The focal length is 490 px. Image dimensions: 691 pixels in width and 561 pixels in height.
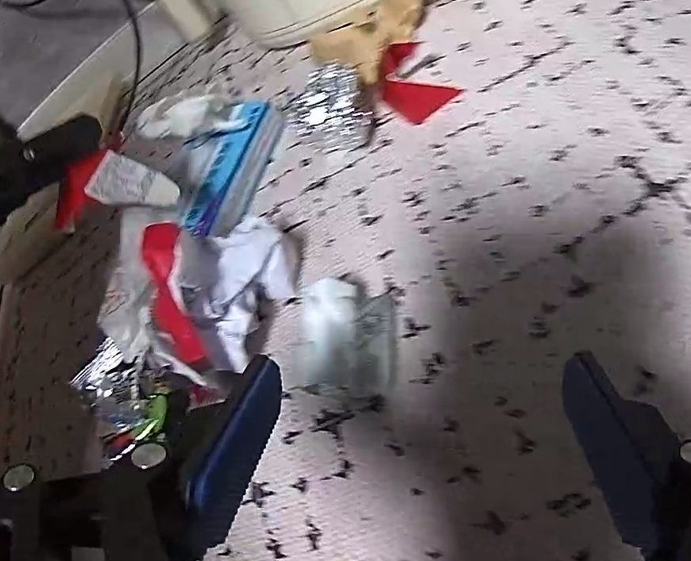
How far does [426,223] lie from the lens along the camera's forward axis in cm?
20.5

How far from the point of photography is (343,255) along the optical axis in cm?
22.1

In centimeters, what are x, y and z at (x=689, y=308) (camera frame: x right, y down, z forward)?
(11.4, 1.2, 13.5)

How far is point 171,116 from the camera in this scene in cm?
26.8

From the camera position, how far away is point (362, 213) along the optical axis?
0.742 feet

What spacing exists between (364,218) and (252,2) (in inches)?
7.21

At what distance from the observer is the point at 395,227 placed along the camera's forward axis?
21.3cm

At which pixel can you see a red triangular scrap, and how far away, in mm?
(419, 95), 223 mm

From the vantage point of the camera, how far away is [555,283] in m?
0.17

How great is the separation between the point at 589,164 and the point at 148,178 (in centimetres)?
19.2

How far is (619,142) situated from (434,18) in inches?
5.94

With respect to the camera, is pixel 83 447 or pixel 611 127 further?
pixel 83 447

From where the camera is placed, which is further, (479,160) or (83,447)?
(83,447)

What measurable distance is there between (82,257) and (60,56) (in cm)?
30.3

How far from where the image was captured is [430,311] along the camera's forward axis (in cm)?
18.7

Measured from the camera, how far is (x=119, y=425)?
0.20m

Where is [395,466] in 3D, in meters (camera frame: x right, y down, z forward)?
(0.016, 0.067, 0.167)
